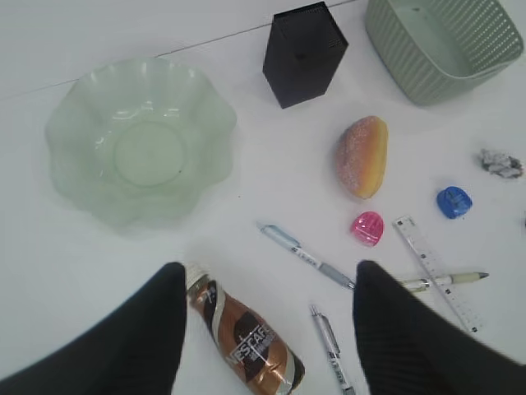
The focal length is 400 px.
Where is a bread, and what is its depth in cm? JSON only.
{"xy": [362, 148], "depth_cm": 50.3}
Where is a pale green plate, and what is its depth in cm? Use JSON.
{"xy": [137, 135], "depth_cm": 53.7}
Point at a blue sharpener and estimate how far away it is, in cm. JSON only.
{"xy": [454, 201], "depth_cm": 53.7}
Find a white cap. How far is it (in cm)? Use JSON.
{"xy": [194, 271], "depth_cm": 45.0}
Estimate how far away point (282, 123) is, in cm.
57.2
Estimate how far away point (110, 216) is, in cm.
49.1
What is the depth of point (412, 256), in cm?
52.6
